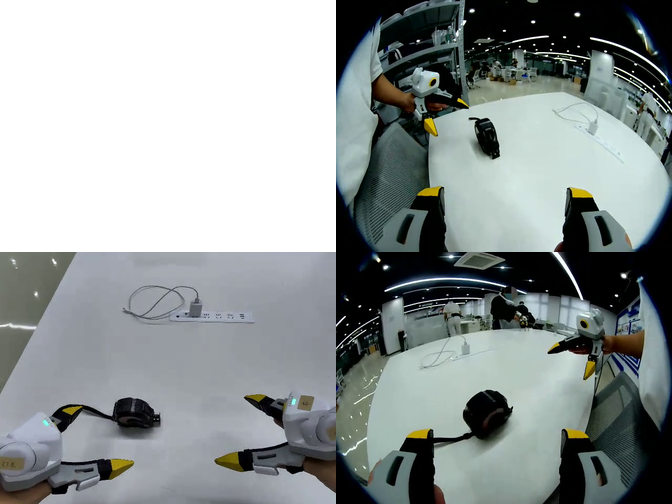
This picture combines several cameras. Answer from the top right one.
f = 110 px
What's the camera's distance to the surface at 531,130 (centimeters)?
39.8 cm
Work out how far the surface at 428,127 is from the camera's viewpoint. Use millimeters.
203 mm
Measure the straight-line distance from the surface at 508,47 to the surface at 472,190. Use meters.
6.021 m
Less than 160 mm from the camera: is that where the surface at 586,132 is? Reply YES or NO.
NO
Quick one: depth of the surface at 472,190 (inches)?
8.4 in
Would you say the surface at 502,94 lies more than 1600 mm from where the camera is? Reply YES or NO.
YES
